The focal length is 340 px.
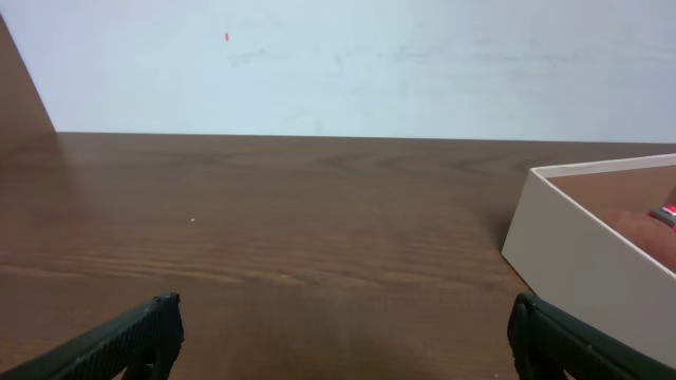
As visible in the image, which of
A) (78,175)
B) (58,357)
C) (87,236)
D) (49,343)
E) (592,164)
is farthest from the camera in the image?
(78,175)

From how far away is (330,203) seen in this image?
43.7 cm

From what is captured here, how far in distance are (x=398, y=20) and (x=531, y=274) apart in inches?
15.85

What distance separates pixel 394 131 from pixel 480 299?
36.5cm

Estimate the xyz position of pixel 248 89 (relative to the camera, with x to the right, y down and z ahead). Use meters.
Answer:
(-0.156, -0.171, 0.576)

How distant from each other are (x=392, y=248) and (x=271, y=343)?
0.157m

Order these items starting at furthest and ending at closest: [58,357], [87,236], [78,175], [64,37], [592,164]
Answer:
[64,37] > [78,175] > [87,236] > [592,164] > [58,357]

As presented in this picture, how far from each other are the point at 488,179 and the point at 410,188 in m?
0.120

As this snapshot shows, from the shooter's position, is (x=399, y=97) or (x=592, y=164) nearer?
(x=592, y=164)

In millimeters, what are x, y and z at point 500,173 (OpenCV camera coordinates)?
(237, -26, 511)

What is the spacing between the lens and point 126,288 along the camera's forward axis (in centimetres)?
31.4

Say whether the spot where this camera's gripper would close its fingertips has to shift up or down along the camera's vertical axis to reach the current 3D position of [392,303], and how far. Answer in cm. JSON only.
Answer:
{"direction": "down", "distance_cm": 6.6}

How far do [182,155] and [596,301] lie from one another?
1.804ft

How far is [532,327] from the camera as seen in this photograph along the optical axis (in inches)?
3.37

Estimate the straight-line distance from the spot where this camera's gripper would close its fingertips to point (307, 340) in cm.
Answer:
19.8

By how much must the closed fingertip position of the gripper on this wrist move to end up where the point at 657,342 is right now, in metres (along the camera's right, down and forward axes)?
(0.193, 0.059, 0.112)

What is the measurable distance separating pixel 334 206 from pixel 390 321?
17.7 centimetres

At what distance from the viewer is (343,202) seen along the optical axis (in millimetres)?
440

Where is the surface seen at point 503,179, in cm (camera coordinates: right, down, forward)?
(23.3, -1.6, 49.3)

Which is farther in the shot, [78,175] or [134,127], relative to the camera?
[134,127]

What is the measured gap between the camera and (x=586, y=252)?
250mm

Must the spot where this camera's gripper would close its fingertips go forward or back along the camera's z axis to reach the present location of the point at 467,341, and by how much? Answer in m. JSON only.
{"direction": "forward", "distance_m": 0.178}

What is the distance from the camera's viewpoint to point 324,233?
15.15 inches

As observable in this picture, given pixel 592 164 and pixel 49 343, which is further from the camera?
pixel 592 164

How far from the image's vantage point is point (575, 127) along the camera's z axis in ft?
1.967

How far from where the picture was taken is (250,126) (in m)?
0.611

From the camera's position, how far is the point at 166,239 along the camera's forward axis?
374 millimetres
